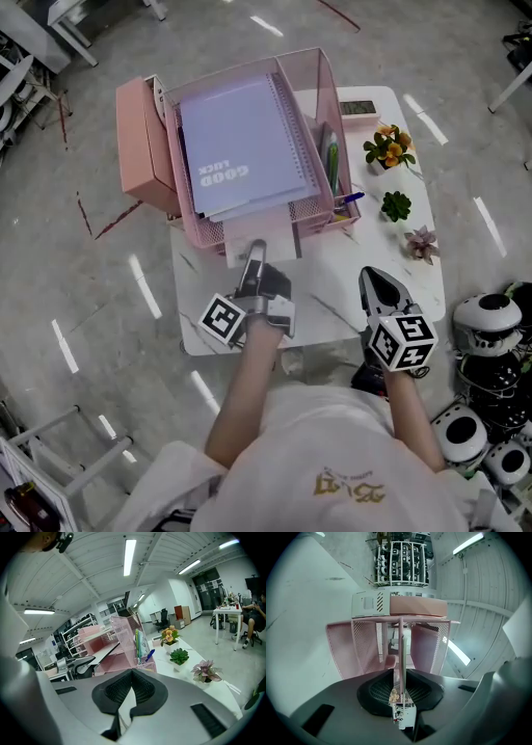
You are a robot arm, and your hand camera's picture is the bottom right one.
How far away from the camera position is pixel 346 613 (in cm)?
14.5

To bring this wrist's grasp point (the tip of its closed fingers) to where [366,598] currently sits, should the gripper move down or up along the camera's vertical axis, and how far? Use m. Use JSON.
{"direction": "up", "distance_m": 0.172}

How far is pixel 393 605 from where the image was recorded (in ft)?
0.571

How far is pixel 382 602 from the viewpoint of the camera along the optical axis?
16.3 cm

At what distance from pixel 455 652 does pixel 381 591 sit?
203.9 cm

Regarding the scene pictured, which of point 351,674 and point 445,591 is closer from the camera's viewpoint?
point 351,674

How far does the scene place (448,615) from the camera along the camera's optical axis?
6.687 feet

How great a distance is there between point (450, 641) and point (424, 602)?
2.023 m

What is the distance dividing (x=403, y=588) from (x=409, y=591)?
0.840 ft

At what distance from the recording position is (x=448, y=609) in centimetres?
196.5

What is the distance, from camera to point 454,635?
1.763m

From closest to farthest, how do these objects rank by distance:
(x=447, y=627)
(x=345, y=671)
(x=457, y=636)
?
(x=447, y=627) < (x=345, y=671) < (x=457, y=636)

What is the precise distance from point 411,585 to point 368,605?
2978mm

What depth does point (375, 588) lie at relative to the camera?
205.0 centimetres

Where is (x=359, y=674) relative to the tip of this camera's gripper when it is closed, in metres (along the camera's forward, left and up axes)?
(0.087, 0.161, -0.085)

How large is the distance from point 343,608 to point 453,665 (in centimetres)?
272.8

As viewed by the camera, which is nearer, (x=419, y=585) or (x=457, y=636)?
(x=457, y=636)

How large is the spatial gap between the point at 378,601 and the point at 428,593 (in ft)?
10.444

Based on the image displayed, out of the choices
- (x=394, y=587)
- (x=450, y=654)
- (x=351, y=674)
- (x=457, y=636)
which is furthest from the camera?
(x=394, y=587)

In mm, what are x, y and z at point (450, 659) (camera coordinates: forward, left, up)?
(1907, -1888, -794)

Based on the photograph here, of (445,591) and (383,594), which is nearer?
(383,594)

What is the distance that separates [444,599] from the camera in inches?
81.39

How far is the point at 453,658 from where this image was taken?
1736mm

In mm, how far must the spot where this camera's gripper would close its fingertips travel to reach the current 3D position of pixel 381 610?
156

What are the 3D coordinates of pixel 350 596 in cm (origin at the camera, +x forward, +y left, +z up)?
(14.7, 15.5, 13.2)

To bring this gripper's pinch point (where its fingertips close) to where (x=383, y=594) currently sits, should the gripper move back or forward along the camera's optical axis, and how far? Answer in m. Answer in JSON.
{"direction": "forward", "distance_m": 0.048}

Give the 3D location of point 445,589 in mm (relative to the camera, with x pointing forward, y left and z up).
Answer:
(1875, -1942, 2027)
